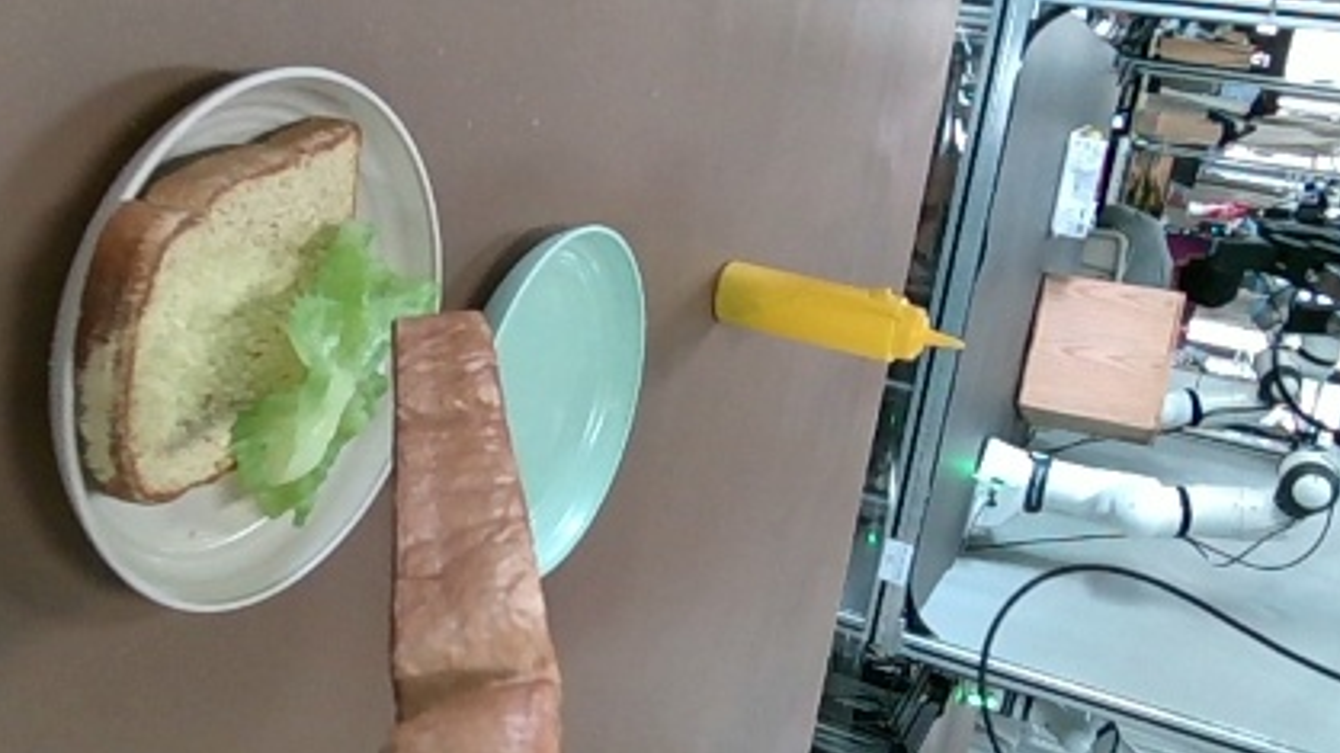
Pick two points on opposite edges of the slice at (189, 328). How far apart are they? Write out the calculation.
Actual size: about 12.0 cm
Edge pixels: (131, 497), (254, 143)
Size in pixels = sqrt((254 - 131)^2 + (497 - 143)^2) = 375 px
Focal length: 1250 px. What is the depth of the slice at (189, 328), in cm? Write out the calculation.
Depth = focal length * actual size / size in pixels = 1250 * 12.0 / 375 = 40.0 cm
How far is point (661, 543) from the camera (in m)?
0.968
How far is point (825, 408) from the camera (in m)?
1.369
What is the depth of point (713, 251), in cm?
92.3
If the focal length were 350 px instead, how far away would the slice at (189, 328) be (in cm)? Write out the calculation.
Depth = focal length * actual size / size in pixels = 350 * 12.0 / 375 = 11.2 cm
